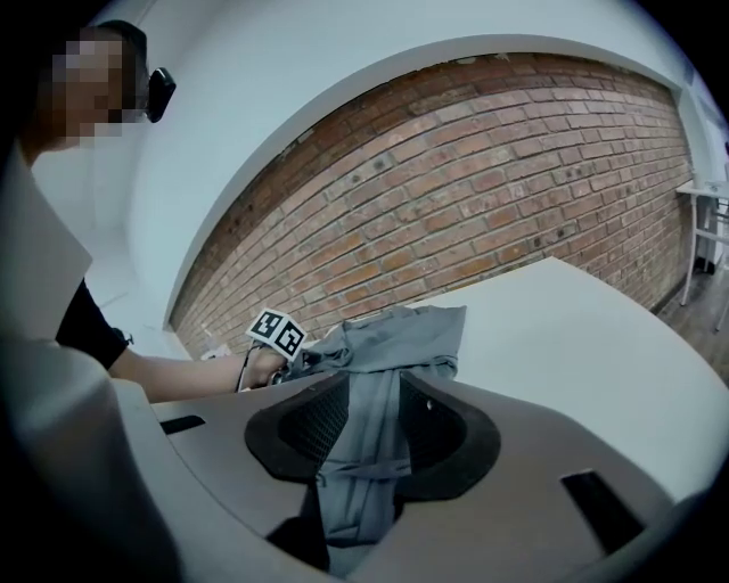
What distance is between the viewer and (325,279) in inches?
25.39

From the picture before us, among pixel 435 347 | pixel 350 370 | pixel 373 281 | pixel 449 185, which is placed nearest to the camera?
pixel 435 347

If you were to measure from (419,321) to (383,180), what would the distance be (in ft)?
1.40

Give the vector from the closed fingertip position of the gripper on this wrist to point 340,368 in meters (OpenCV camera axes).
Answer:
(-0.070, 0.126, 0.266)

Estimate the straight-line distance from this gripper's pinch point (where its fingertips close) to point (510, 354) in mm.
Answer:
245

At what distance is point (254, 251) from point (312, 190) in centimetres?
39.5

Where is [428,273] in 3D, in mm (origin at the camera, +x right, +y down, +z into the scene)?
(184, -57, 552)

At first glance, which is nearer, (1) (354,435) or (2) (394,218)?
(1) (354,435)

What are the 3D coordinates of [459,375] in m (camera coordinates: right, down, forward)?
(0.133, 0.130, 0.233)

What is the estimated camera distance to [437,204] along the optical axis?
0.47 metres

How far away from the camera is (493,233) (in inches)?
17.93

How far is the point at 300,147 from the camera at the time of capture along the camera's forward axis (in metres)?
0.47

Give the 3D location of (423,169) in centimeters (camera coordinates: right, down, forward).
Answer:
(14.7, -36.1, 43.5)

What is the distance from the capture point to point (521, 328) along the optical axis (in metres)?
0.24

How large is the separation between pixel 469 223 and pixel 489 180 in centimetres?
14.8

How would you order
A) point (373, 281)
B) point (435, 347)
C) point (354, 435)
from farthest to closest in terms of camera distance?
point (373, 281) → point (435, 347) → point (354, 435)

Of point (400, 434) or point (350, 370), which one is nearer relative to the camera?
point (400, 434)

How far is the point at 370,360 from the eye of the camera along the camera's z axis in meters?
0.35

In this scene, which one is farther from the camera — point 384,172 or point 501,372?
point 384,172

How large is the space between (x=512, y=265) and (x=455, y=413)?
1.993 feet

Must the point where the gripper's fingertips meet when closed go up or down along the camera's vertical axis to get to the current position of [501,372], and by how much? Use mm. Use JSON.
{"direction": "down", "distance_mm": 64}

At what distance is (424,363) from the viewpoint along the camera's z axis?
0.889ft

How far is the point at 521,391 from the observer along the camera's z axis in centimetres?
15.9

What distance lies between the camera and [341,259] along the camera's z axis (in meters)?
0.60

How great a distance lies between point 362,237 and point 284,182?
0.37 metres

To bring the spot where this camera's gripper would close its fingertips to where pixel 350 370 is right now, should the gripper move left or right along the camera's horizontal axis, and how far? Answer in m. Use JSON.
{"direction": "left", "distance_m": 0.043}

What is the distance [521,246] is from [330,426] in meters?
0.66
